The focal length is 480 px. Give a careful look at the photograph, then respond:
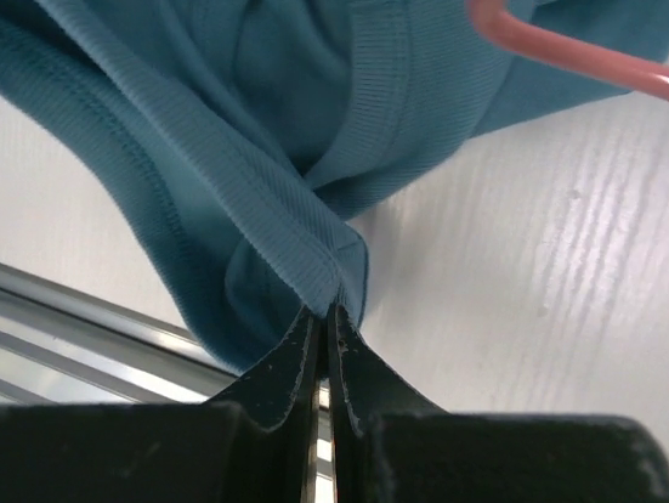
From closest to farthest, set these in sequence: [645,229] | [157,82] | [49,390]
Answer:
[157,82] → [645,229] → [49,390]

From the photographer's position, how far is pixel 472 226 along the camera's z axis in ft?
0.60

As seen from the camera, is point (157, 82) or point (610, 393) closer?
point (157, 82)

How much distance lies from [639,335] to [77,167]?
0.26m

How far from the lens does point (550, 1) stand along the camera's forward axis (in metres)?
0.15

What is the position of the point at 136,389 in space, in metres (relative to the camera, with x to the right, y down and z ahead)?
(-0.103, 0.072, 0.247)

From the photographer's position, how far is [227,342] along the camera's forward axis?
0.607 ft

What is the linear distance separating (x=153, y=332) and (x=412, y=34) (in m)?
0.18

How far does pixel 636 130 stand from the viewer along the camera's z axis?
0.531 feet

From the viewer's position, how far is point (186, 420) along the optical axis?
0.110ft

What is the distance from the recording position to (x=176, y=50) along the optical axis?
17.2 cm

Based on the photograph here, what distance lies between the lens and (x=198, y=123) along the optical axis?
0.14 metres

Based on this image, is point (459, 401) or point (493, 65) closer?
point (493, 65)

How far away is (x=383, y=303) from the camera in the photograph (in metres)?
0.20

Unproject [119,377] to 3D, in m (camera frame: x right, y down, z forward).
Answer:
(-0.113, 0.066, 0.249)

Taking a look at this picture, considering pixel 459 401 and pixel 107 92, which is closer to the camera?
pixel 107 92

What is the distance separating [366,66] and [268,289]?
0.09 meters

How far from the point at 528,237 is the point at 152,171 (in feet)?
0.46

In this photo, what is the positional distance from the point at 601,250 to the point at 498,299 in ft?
0.13

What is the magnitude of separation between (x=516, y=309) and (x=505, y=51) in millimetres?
95

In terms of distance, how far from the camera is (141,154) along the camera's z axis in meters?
0.16

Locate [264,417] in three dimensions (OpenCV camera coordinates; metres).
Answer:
(-0.010, 0.024, 0.068)

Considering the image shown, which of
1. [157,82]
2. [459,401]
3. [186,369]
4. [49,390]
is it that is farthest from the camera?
[49,390]
